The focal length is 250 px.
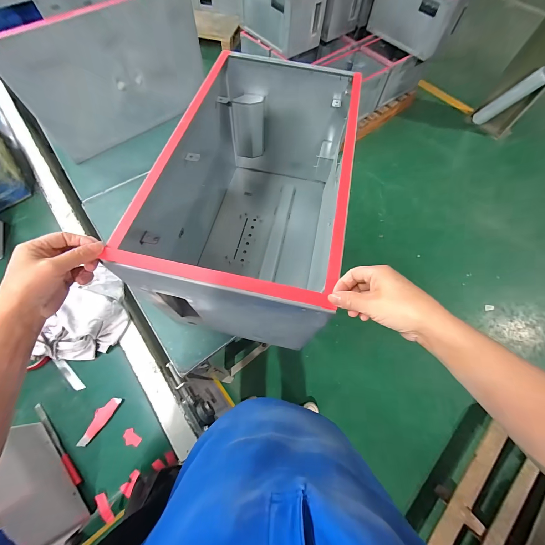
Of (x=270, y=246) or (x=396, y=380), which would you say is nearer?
(x=270, y=246)

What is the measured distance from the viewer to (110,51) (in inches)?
27.30

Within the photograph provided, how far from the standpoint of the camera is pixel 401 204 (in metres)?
1.739

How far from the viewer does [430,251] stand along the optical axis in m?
1.496

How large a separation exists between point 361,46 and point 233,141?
182.3 cm

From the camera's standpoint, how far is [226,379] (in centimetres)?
111.3

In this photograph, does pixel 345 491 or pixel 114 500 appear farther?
pixel 114 500

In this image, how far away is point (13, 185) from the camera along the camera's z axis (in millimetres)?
693

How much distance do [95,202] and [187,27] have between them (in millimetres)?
596

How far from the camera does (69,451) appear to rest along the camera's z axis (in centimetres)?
47.6

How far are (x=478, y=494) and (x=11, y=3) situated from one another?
7.421 feet

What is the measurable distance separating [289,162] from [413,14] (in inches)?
71.22

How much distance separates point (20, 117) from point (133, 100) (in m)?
0.479

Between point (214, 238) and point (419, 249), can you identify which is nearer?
point (214, 238)

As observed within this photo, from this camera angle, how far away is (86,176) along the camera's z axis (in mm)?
791

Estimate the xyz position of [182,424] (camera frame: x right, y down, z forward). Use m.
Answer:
(-0.178, 0.300, 0.490)

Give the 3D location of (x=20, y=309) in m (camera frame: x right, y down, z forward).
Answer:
(-0.243, 0.036, 0.239)

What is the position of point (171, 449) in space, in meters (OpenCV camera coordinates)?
(-0.195, 0.339, 0.477)

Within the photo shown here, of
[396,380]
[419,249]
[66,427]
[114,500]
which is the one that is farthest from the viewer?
[419,249]

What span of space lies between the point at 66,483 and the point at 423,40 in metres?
2.670

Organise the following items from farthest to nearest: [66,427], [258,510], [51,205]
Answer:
[51,205], [66,427], [258,510]

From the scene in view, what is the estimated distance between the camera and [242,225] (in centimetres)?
71.3

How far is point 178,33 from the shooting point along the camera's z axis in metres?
0.746
